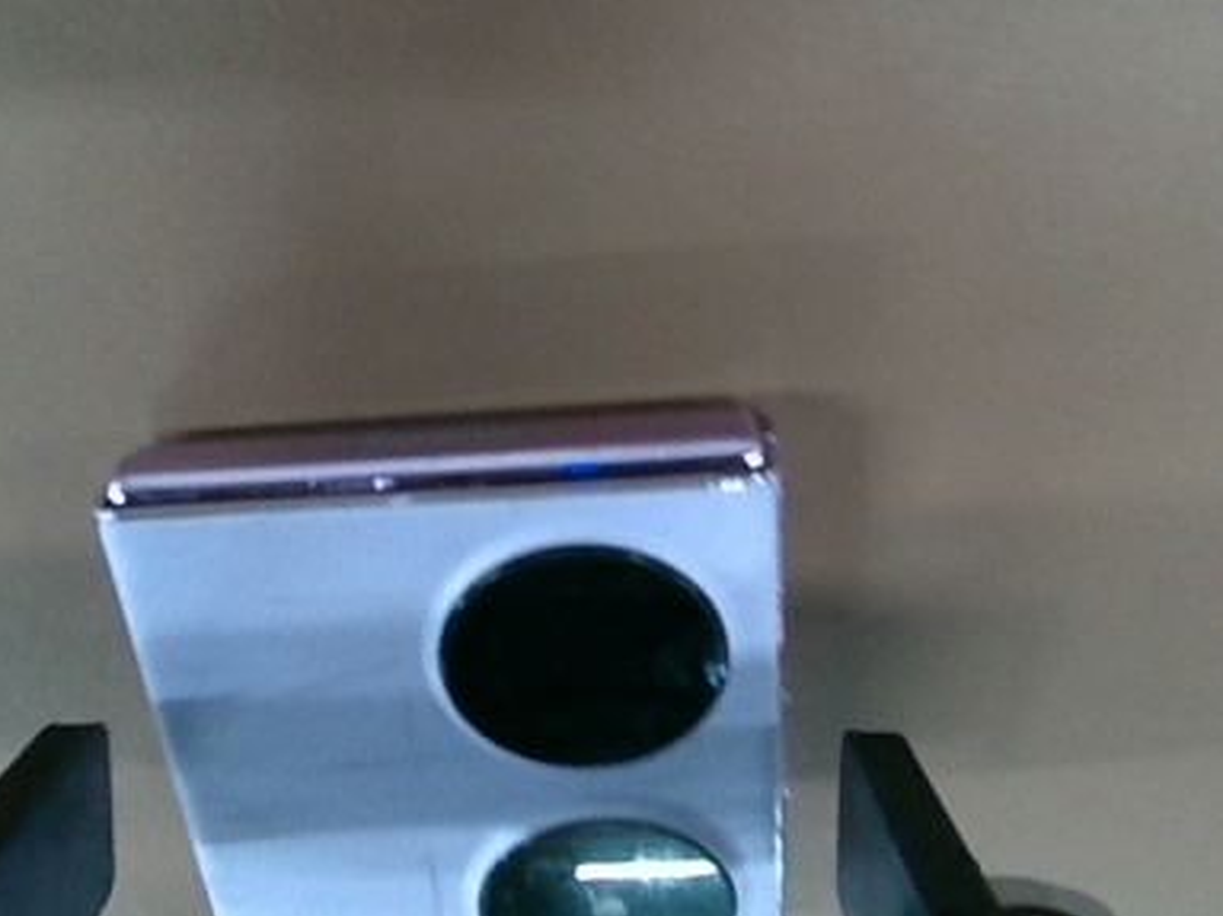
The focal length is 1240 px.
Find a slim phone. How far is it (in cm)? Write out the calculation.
Pixel: (458, 659)
Edge pixels: (161, 727), (780, 697)
Apparent span = √((780 − 161)² + (727 − 697)²) = 620 px
True span ≈ 7.1 cm
Depth = focal length × true span / apparent span = 1240 × 7.1 / 620 = 14.2 cm
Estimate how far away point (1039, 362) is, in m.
0.138
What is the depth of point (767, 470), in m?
0.128
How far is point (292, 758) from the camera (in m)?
0.144
